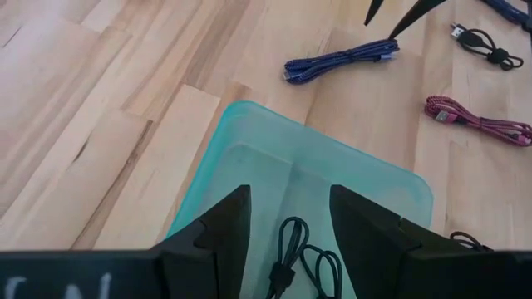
Prompt: sideways move needed to align with the teal bin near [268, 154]?
Response: Left 1.0 cm.

Prompt: How far should I advance the hand so its fingertips are level with the teal bin?
Options: 31.7 cm | 15.9 cm
Response: 15.9 cm

